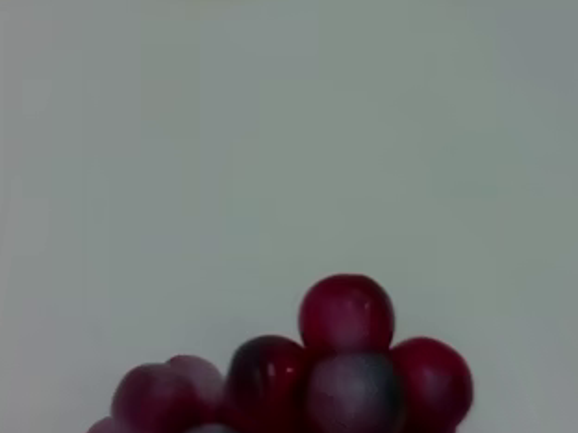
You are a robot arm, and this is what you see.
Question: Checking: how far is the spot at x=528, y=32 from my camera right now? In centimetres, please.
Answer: approximately 39.5 centimetres

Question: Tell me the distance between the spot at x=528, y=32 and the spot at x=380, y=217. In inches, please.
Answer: approximately 4.4 inches

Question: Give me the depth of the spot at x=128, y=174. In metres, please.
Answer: approximately 0.333 metres

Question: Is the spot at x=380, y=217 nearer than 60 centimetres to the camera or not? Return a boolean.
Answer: true

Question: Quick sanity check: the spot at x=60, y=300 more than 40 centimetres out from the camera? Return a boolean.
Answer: false

